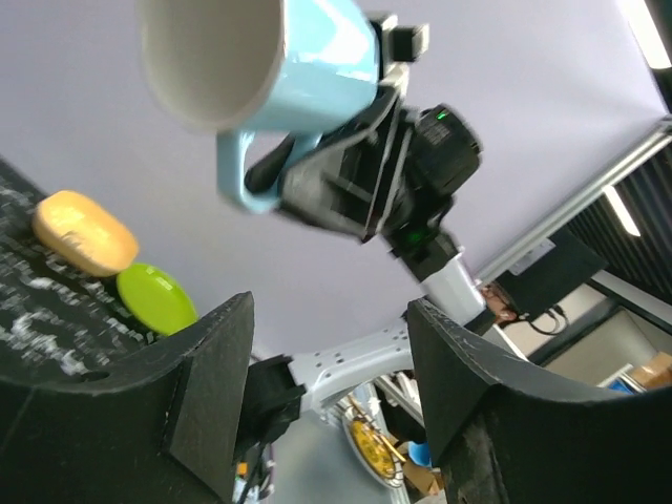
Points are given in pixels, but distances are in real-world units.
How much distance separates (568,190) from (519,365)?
894 mm

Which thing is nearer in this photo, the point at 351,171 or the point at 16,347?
the point at 351,171

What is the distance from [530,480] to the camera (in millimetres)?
63

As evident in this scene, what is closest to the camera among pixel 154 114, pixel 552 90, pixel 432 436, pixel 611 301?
pixel 432 436

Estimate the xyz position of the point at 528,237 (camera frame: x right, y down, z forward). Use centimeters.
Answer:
(40.4, -3.8, 86.1)

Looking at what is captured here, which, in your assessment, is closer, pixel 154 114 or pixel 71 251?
pixel 71 251

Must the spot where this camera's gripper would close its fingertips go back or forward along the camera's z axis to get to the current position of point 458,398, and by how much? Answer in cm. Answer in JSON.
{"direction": "back", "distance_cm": 5.7}

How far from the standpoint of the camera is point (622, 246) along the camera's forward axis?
152.05 inches

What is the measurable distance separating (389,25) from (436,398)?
0.26 meters

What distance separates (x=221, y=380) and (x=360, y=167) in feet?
0.63

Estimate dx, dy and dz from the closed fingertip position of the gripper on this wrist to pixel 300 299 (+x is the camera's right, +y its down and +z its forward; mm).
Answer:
(-74, 72, 699)

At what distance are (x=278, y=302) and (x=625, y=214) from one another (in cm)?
387.3

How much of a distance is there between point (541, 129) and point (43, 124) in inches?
35.09

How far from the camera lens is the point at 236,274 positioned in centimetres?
81.0

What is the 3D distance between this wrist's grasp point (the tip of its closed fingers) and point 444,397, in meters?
0.06

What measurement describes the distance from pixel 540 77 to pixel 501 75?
0.08 m

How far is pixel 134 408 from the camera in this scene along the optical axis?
6.0 cm

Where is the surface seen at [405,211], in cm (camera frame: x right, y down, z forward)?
(6.0, -3.9, 36.0)

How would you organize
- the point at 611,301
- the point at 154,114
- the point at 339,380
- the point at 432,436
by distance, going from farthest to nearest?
the point at 611,301, the point at 154,114, the point at 339,380, the point at 432,436

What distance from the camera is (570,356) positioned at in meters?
4.13

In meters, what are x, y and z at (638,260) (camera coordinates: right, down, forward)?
(2.825, 0.048, 3.794)

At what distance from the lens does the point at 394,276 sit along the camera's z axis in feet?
2.81

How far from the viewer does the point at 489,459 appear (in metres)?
0.07

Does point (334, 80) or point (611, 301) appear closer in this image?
point (334, 80)

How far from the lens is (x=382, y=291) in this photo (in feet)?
2.84

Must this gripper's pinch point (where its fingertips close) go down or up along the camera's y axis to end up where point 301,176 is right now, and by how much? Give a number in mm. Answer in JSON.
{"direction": "up", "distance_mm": 60}

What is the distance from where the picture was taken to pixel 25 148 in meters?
0.68
